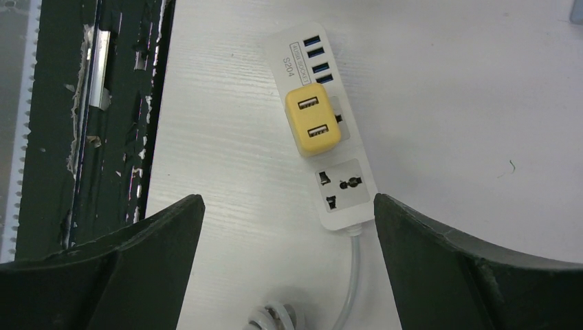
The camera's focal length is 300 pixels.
Scanning the photo from top to bottom, which of the white power strip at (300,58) or the uncovered outlet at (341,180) would you reach first?
the white power strip
If someone viewed this photo upside down, would the yellow plug look lower than the white power strip to them?
no
